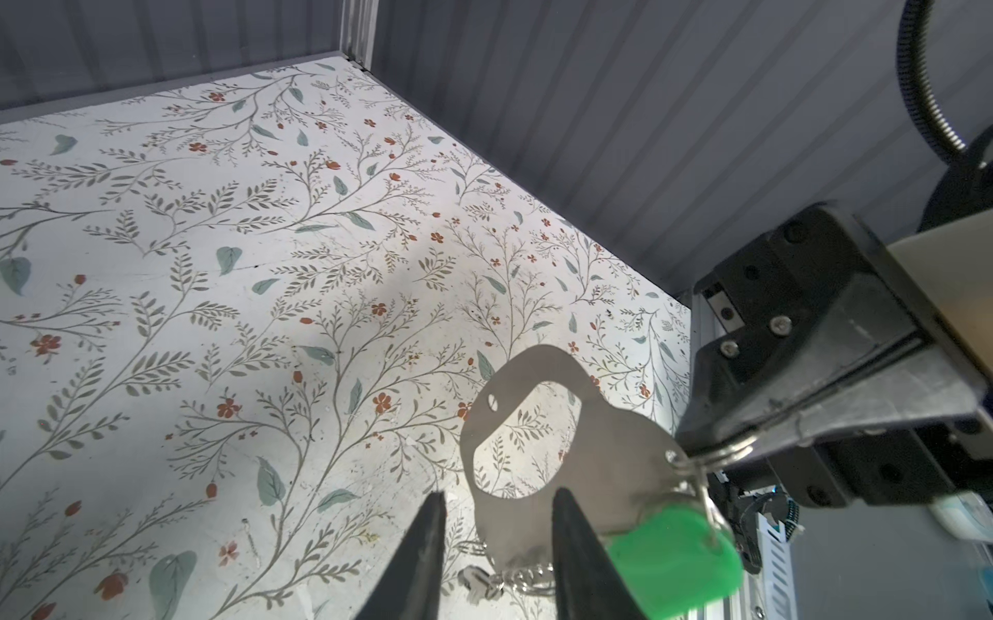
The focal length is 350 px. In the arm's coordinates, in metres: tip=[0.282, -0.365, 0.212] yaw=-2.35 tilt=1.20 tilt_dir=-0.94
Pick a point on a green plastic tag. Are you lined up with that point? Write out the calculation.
Green plastic tag: at (677, 564)
Spot straight below the gripper: (385, 581)
Error right in the picture ≈ 0.047 m
Error up in the picture ≈ -0.012 m (measured parallel to the ground, though from here the point appears above the landing spot)
Picture right, in the arm's axes = (cos(yaw), sin(yaw)) = (cos(-2.35), sin(-2.35)) = (-0.703, -0.711)
Picture up, in the arm's axes = (-sin(yaw), cos(yaw)) = (0.711, -0.703)
Move = error right * picture right + error up * picture up = 0.047 * (-0.703, -0.711) + (-0.012) * (0.711, -0.703) = (-0.042, -0.025) m
Target = tip + move = (0.282, -0.365) + (-0.042, -0.025) = (0.240, -0.390) m
Distance to move = sqrt((-0.042)^2 + (-0.025)^2) = 0.049 m
Lined up (within 0.02 m)? 0.049 >= 0.02, so no
